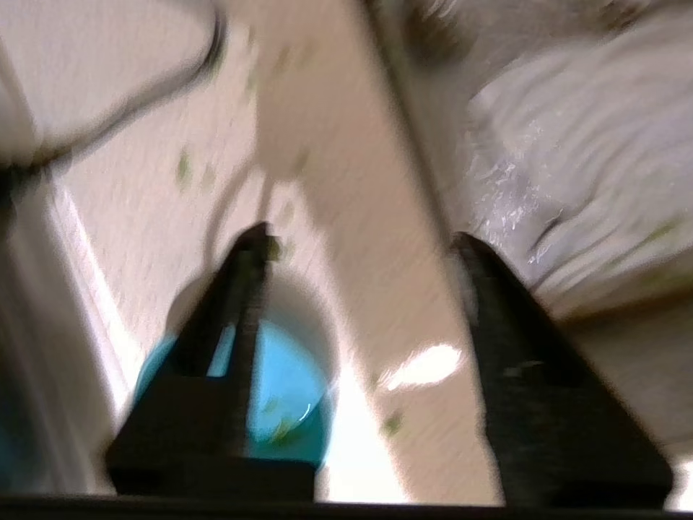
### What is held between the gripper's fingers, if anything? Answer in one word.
Nothing

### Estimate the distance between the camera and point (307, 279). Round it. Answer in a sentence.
Its depth is about 28 cm.

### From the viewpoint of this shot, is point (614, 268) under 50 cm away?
Yes

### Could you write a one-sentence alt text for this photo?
A blurry close-up looks past two dark gripper fingers at a pale surface scattered with green bits, with a round blue object and a crumpled whitish material nearby.

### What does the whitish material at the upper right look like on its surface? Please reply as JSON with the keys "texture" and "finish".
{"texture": "wrinkled", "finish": "shiny in places"}

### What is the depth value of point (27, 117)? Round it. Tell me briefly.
27 cm from the camera.

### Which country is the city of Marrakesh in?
Morocco

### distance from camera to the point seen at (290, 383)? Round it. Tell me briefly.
Maybe 29 cm.

